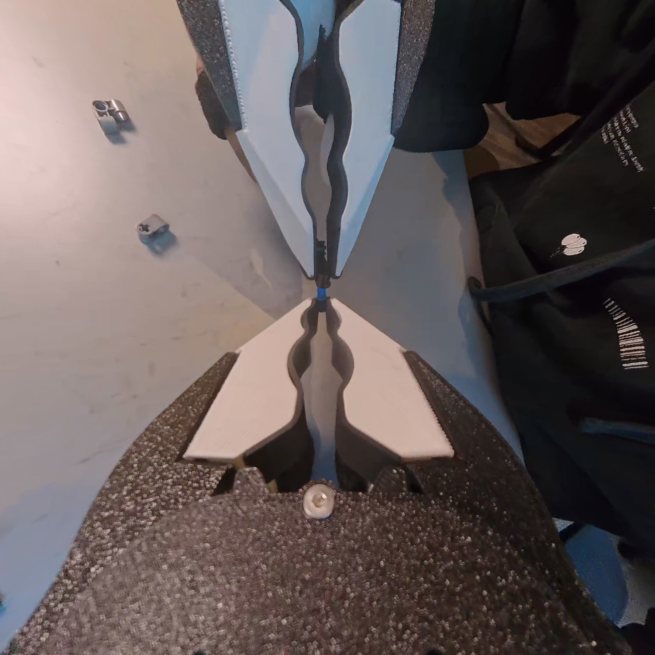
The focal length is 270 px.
Q: Measure the straight-line distance from the small blue pin at (321,293) to point (402,642).
A: approximately 121 mm
Q: Compute the depth of the small blue pin at (321,293) in camera coordinates.
A: approximately 142 mm
Q: Point (402,642) and point (136,219): how much farther off is the second one?
A: approximately 110 mm
Q: Report the depth value at the grey bench at (88,319).
A: approximately 127 mm
Q: Give me the depth of point (407,258).
A: approximately 226 mm
Q: What is the Euclidean distance between the grey bench at (88,319) and point (631,428)?
A: approximately 286 mm
Q: Please determine how far apart point (453,259) and point (136,219) are.
A: approximately 240 mm
Q: For the log: distance between point (10,132) and point (27,175)?
A: approximately 24 mm
